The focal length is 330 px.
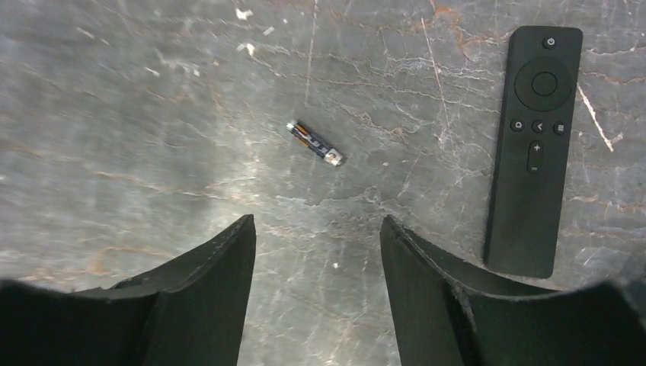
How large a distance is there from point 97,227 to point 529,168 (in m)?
0.30

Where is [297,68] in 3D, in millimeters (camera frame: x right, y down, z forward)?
(-16, -79, 224)

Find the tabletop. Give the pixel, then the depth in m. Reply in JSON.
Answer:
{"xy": [114, 114], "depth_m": 0.241}

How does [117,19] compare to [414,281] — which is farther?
[117,19]

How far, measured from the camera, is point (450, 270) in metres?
0.08

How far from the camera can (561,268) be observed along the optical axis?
0.21m

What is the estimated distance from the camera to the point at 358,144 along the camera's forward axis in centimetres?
22.0

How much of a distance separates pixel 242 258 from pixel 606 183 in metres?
0.22

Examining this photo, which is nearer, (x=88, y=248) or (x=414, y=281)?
(x=414, y=281)

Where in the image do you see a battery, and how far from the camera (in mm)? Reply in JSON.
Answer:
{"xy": [315, 143], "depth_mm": 216}

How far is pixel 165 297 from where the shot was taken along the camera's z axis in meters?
0.06

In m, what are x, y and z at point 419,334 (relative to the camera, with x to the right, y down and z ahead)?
(0.027, 0.041, 0.090)

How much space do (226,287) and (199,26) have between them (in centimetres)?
20.3

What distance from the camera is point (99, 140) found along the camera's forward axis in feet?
0.80

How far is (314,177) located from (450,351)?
16.3cm

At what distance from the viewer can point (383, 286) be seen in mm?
220

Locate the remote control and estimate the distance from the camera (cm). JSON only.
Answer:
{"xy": [533, 149], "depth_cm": 19.5}

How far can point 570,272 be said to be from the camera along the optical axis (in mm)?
206

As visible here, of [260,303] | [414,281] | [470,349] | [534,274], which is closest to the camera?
[470,349]

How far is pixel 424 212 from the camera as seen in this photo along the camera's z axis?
0.708 ft
